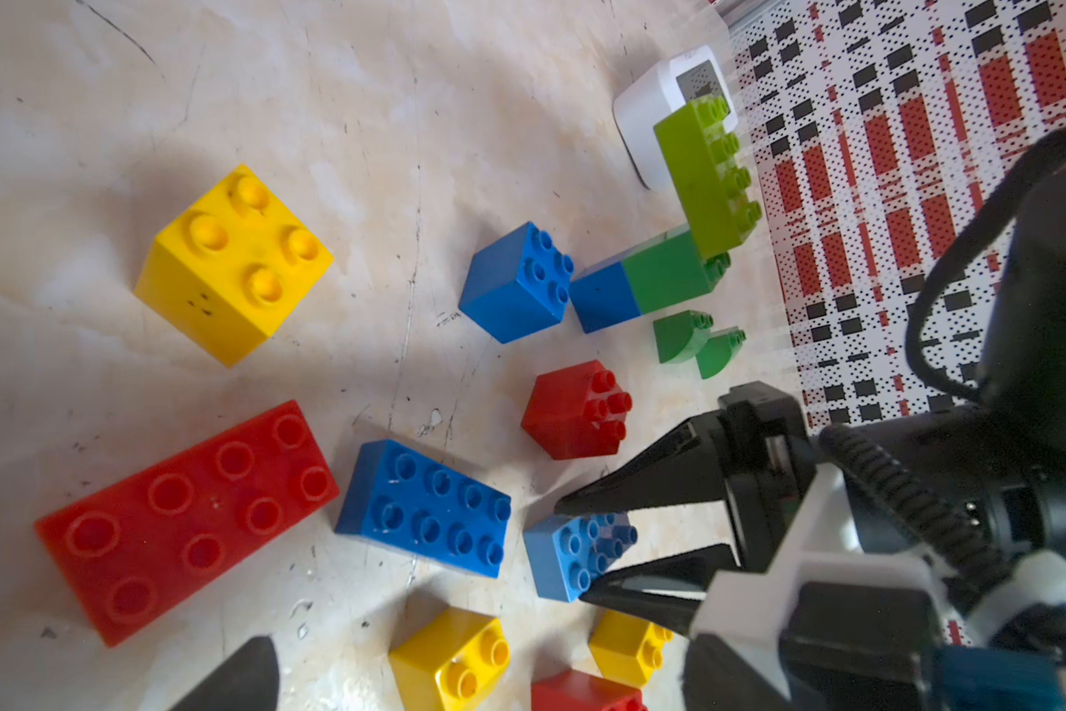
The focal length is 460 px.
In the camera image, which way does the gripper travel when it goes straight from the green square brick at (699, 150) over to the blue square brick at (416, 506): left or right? left
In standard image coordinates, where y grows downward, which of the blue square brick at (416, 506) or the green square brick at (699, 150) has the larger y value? the blue square brick
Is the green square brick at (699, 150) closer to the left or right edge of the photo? right
